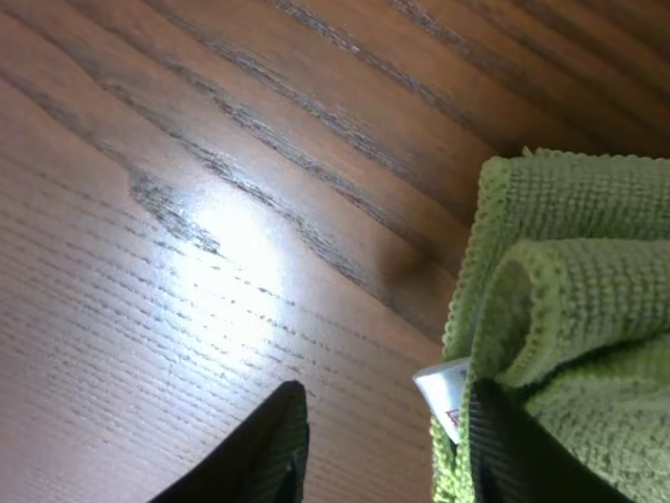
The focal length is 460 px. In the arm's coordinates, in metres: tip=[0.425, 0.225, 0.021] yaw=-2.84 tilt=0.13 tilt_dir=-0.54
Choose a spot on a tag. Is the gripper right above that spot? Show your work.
Tag: pixel (441, 377)
Spot straight below the gripper: (391, 345)
Offset right in the image ≈ 0.012 m
Offset up in the image ≈ 0.005 m, ignoring height (the point only appears below the landing spot because of the viewpoint)
Image right, in the arm's axes = (cos(yaw), sin(yaw)) = (cos(-2.84), sin(-2.84)) = (-0.955, -0.297)
Image up, in the arm's axes = (-sin(yaw), cos(yaw)) = (0.297, -0.955)
Move = offset right × image right + offset up × image up = 0.012 × (-0.955, -0.297) + 0.005 × (0.297, -0.955) = (-0.010, -0.008) m
Target = tip + move = (0.425, 0.225) + (-0.010, -0.008) = (0.415, 0.217) m
Distance to move = √((-0.010)² + (-0.008)²) = 0.013 m
Lined up (within 0.02 m)? 0.013 < 0.02, so yes
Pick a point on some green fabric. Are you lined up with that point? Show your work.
Green fabric: pixel (659, 261)
Spot straight below the gripper: (391, 345)
Offset right in the image ≈ 0.050 m
Offset up in the image ≈ 0.035 m
Image right, in the arm's axes = (cos(yaw), sin(yaw)) = (cos(-2.84), sin(-2.84)) = (-0.955, -0.297)
Image up, in the arm's axes = (-sin(yaw), cos(yaw)) = (0.297, -0.955)
Move = offset right × image right + offset up × image up = 0.050 × (-0.955, -0.297) + 0.035 × (0.297, -0.955) = (-0.037, -0.048) m
Target = tip + move = (0.425, 0.225) + (-0.037, -0.048) = (0.388, 0.177) m
Distance to move = √((-0.037)² + (-0.048)²) = 0.061 m
Lined up (within 0.02 m)? 0.061 ≥ 0.02, so no
